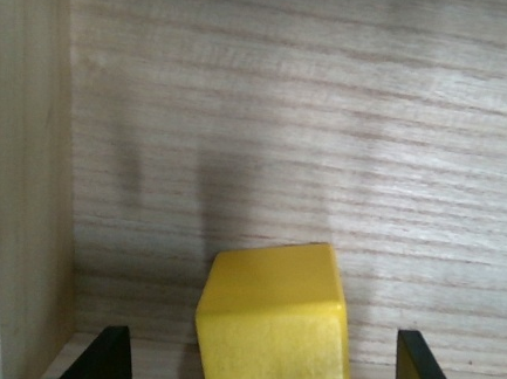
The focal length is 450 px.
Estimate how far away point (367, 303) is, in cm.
19.6
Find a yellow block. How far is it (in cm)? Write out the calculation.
Position in the image: (273, 309)
Opposite edges: (200, 345), (347, 333)
Apparent size = sqrt((347 - 200)^2 + (345 - 333)^2) = 147 px
True size: about 4.8 cm
Depth = focal length * true size / apparent size = 450 * 4.8 / 147 = 14.7 cm
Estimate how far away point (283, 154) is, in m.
0.178
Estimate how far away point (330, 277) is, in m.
0.160
